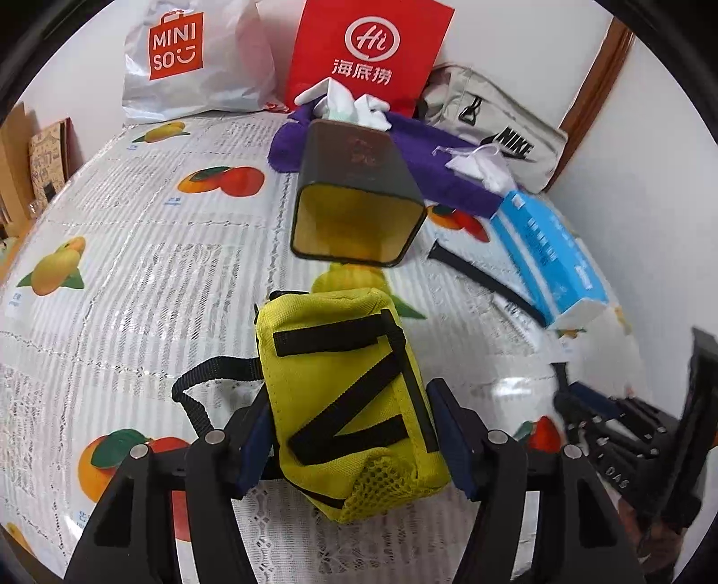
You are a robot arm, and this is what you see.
[request] From the camera's point of view, which is nearer: pixel (213, 199) or pixel (347, 86)?
[reply] Pixel (213, 199).
[request] Depth of pixel (509, 144) from the viewer?
[reply] 15.3 inches.
[request] Pixel (552, 206) or pixel (456, 209): which one is farther away from the camera?
[reply] Pixel (552, 206).
[request] nearer the camera? pixel (479, 397) or pixel (510, 182)
[reply] Pixel (479, 397).
[request] In the actual world, pixel (510, 182) is how far from pixel (213, 199)?
[reply] 14.2 inches.
[request] Distance of pixel (347, 86) relative to pixel (552, 206)?
[reply] 20.5 inches.
[request] What is the true 3D distance from pixel (509, 144) to pixel (456, 209)?
[reply] 11.0 inches.
